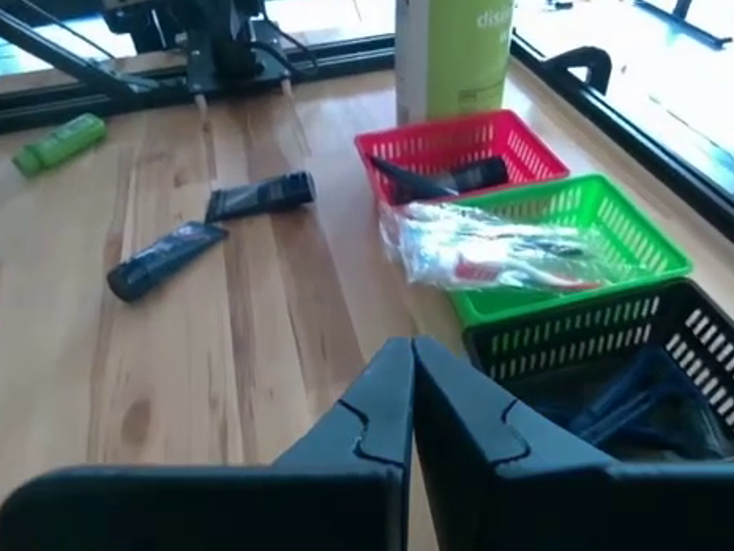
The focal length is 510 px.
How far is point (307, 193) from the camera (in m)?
0.459
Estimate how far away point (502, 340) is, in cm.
30.8
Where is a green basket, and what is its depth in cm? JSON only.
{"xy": [581, 202], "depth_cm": 40.1}
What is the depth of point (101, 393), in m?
0.340
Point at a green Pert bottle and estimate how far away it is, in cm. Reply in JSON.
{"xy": [76, 134], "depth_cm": 55.4}
